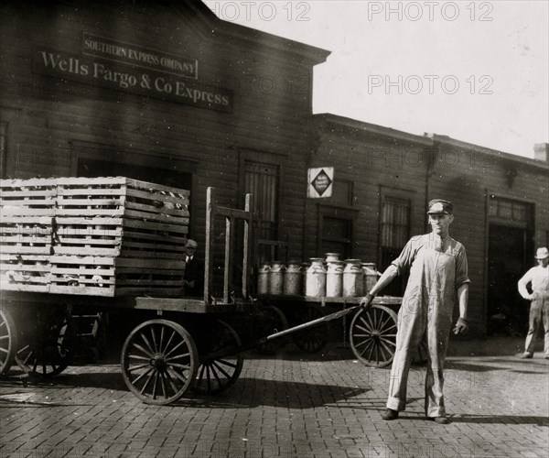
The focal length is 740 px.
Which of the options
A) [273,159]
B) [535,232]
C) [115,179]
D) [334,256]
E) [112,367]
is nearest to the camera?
[115,179]

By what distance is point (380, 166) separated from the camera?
725 inches

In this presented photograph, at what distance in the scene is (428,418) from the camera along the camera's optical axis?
716 centimetres

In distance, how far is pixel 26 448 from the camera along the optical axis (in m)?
5.52

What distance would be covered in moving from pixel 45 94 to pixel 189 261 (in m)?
3.83

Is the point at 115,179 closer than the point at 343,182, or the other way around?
the point at 115,179

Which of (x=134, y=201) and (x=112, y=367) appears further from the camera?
(x=112, y=367)

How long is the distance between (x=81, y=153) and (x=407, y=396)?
706 centimetres

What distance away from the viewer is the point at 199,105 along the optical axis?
46.9 feet

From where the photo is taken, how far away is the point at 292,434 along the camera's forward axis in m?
6.30

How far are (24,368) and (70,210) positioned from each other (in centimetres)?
221

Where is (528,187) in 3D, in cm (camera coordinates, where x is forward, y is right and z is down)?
(2297, 792, -130)

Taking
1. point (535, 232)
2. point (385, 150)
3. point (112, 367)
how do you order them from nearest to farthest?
1. point (112, 367)
2. point (385, 150)
3. point (535, 232)

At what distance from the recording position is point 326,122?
54.9 feet

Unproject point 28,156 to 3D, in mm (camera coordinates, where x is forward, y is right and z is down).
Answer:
(11914, -3976, -1177)

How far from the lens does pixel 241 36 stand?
14.9 meters

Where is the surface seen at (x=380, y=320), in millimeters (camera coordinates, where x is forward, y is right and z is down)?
(11359, 1631, 1405)

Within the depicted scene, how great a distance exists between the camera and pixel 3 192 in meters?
8.52

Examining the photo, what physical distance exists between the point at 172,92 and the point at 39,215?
6193mm

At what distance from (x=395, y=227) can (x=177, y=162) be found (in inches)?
279

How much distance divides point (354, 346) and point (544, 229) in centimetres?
1418

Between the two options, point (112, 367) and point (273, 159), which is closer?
point (112, 367)

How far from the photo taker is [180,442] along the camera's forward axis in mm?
5855
